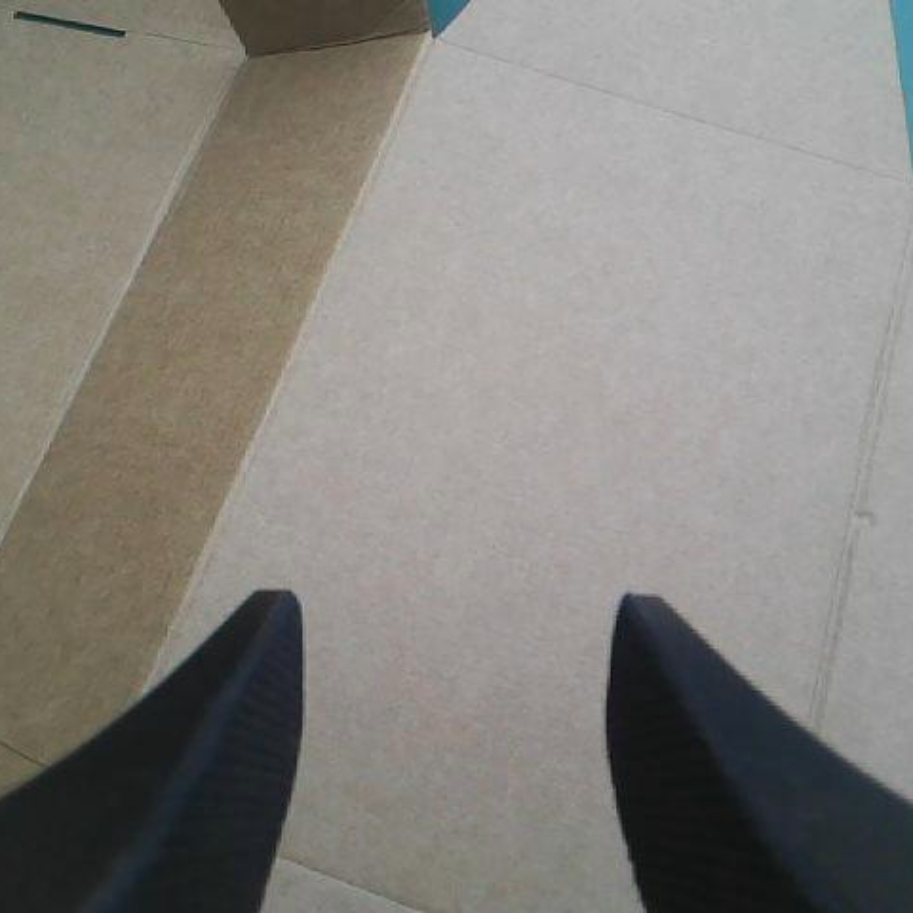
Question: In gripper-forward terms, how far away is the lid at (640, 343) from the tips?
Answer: 20.6 cm

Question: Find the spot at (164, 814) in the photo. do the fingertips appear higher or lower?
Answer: Higher

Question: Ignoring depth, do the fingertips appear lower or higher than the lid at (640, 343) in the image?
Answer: Lower

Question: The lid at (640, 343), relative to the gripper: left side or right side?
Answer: Right

